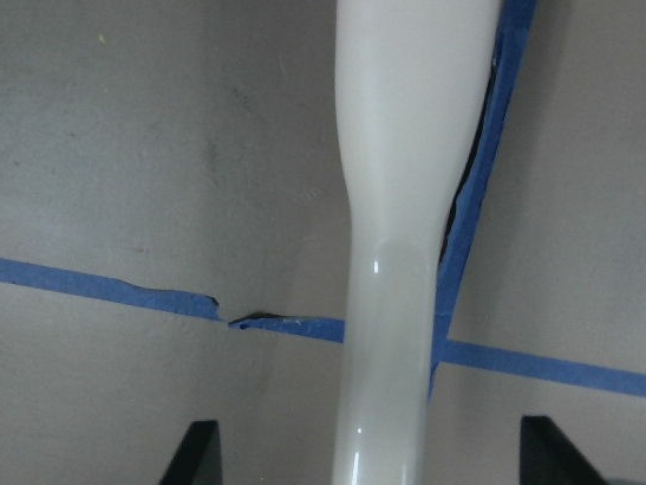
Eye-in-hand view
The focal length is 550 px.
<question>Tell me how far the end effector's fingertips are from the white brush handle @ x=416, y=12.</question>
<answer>roughly 11.6cm</answer>
